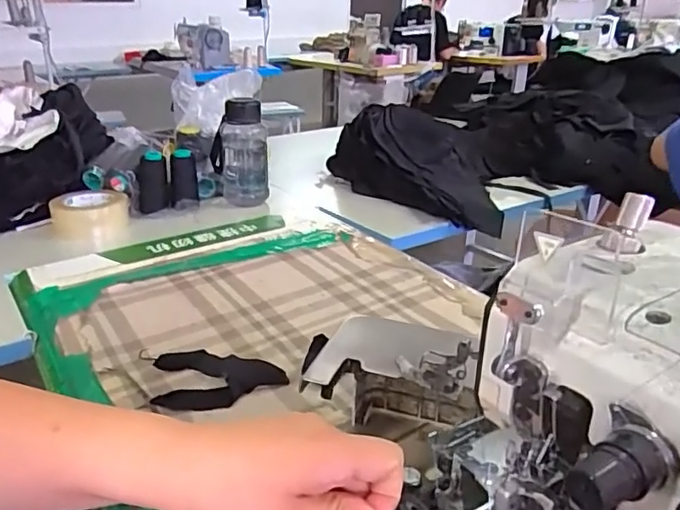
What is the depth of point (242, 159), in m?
1.036
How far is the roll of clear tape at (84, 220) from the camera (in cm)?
100.0
